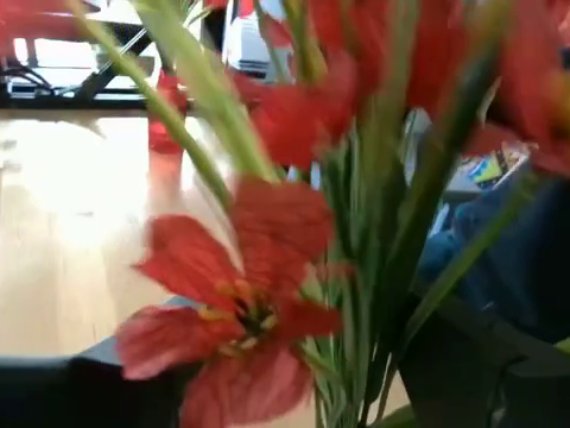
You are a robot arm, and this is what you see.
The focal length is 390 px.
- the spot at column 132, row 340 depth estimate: 6.3 cm.
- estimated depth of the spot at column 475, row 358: 6.3 cm.
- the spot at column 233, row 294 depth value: 7.7 cm.
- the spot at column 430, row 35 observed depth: 7.5 cm.
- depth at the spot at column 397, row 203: 8.0 cm.
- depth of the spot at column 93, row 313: 35.1 cm.
